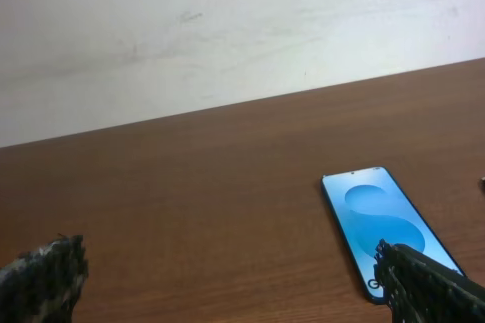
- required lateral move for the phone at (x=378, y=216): Right
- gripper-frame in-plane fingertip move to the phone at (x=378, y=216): Right by 14 cm; down by 13 cm
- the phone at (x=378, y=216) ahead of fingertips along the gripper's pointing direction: 18 cm
